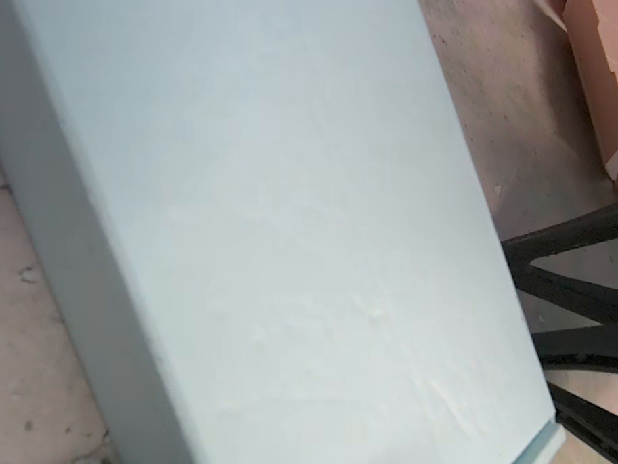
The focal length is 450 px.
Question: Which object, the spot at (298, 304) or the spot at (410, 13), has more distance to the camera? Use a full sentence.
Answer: Seen from the camera, of the spot at (298, 304) and the spot at (410, 13) the further one is the spot at (410, 13).

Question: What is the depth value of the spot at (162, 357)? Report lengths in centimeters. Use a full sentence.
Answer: Looking through the camera, the spot at (162, 357) is about 6.8 cm away.

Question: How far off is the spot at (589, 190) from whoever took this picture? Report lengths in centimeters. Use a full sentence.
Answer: The distance between the camera and the spot at (589, 190) comes out to 29.5 cm.

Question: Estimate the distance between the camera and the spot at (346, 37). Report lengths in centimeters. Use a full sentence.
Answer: The spot at (346, 37) appears at a camera distance of 12.0 cm.

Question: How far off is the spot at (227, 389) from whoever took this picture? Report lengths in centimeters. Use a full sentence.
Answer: The scene depth at the spot at (227, 389) is 7.1 cm.

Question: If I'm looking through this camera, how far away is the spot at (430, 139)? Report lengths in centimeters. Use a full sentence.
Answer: The range from the camera to the spot at (430, 139) is 12.9 cm.

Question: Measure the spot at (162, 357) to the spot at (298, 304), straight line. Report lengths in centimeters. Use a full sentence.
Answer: The distance from the spot at (162, 357) to the spot at (298, 304) is 2.6 cm.

